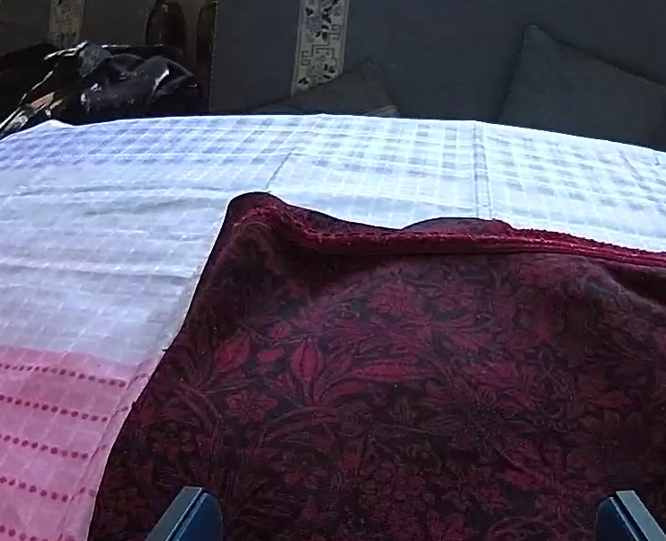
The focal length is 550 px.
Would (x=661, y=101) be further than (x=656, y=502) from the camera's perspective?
Yes

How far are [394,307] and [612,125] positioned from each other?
1.134m

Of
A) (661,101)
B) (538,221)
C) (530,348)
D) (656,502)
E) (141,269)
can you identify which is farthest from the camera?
(661,101)

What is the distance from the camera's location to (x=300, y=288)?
0.653 feet

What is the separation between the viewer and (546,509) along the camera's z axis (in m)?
0.127

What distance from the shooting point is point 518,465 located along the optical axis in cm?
13.6

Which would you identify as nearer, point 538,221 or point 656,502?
point 656,502

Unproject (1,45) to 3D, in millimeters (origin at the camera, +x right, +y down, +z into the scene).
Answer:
(-992, -690, 1330)

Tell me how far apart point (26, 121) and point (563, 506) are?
3.431 ft

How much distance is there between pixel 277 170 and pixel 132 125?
235mm

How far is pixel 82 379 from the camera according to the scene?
231mm

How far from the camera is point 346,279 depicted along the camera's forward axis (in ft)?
0.655

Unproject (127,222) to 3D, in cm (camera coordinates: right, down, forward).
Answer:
(-14.2, -3.6, 36.3)

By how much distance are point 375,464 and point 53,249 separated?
0.946 feet

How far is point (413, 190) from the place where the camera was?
40.2cm

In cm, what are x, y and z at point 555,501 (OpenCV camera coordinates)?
(5.8, 6.0, 12.8)

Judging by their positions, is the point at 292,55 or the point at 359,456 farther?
the point at 292,55

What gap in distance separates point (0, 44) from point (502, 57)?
1.394 m

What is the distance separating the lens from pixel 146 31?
129.9cm

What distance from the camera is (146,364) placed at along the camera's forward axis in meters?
0.236

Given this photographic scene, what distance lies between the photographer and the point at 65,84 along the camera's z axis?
3.061ft

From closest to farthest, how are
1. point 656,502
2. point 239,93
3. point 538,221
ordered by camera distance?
point 656,502
point 538,221
point 239,93

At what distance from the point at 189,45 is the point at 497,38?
31.45 inches
